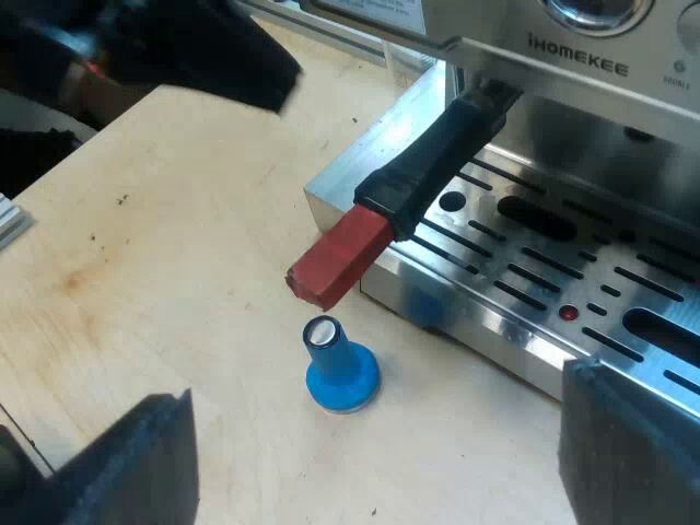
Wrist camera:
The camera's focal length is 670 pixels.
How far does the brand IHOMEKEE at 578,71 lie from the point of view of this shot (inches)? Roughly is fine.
roughly 10 in
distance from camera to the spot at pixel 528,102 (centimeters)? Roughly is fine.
roughly 43 cm
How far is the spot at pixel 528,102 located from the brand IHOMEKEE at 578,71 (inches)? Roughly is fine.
roughly 8 in
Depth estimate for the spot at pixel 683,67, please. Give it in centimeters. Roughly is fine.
roughly 22 cm
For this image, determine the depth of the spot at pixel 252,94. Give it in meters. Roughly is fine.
roughly 0.30 m
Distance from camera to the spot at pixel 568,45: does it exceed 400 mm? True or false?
false
